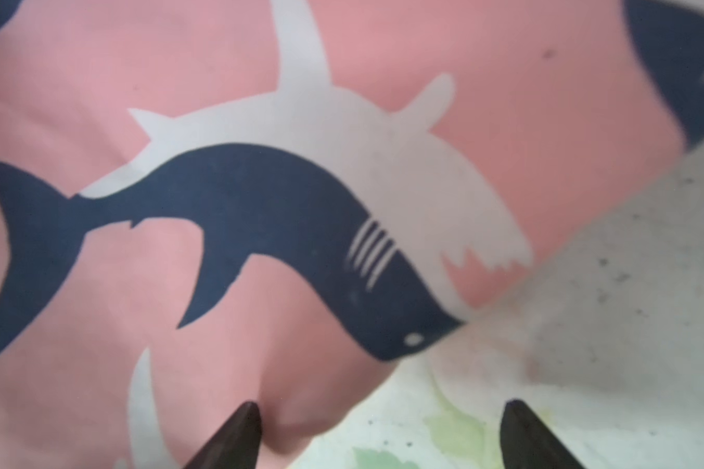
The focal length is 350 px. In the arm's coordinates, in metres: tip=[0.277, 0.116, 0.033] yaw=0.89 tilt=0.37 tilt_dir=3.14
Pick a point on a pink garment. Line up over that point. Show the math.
Pink garment: pixel (337, 98)
Going straight down, the gripper lands at: (395, 371)
Error right in the picture ≈ -0.015 m
Error up in the picture ≈ 0.080 m
Picture right, in the arm's axes = (cos(yaw), sin(yaw)) = (cos(0.89), sin(0.89)) = (0.629, 0.777)
Picture up, in the arm's axes = (-sin(yaw), cos(yaw)) = (-0.777, 0.629)
Move = error right * picture right + error up * picture up = -0.015 * (0.629, 0.777) + 0.080 * (-0.777, 0.629) = (-0.072, 0.039) m
Target = tip + move = (0.277, 0.116) + (-0.072, 0.039) = (0.205, 0.155) m
Length of the move = sqrt((-0.072)^2 + 0.039^2) = 0.082 m
Already lined up (within 0.02 m)? 0.082 >= 0.02, so no
